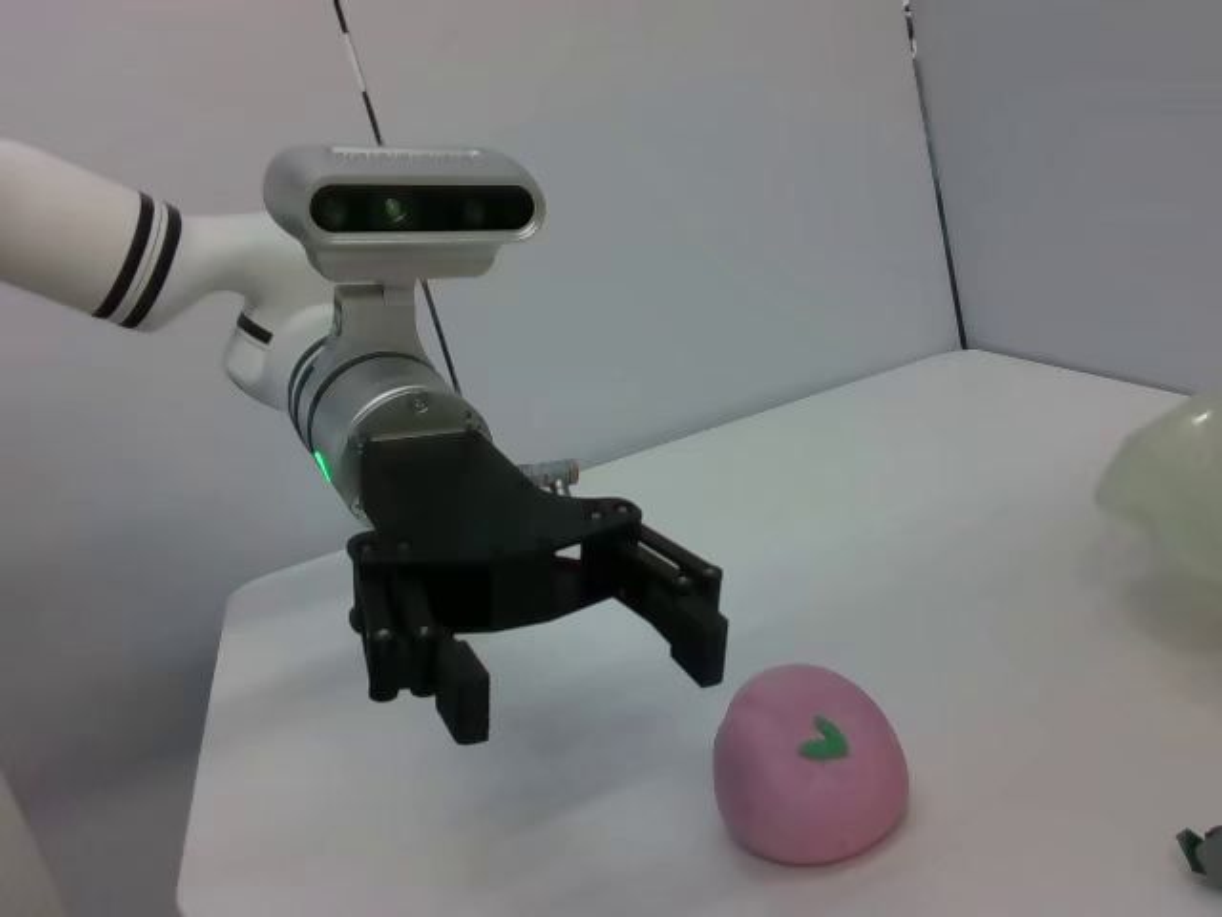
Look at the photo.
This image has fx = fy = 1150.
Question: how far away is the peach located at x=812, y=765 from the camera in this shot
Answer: Roughly 38 cm.

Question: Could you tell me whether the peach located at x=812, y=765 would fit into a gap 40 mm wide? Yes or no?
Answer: no

